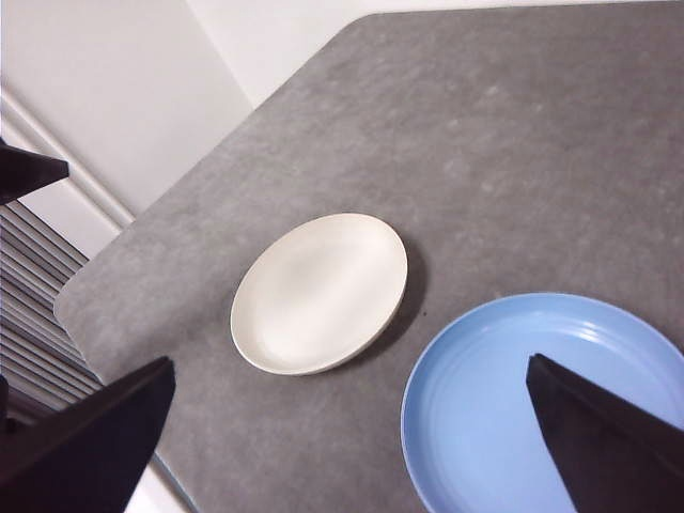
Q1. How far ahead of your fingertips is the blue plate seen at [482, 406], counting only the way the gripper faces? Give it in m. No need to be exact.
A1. 0.20 meters

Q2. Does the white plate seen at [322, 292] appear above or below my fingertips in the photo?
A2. Above

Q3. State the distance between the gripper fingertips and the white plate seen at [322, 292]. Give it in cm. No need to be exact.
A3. 39 centimeters

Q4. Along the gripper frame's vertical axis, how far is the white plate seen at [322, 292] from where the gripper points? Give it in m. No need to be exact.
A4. Down 0.15 meters

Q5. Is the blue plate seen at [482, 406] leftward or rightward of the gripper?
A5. Right

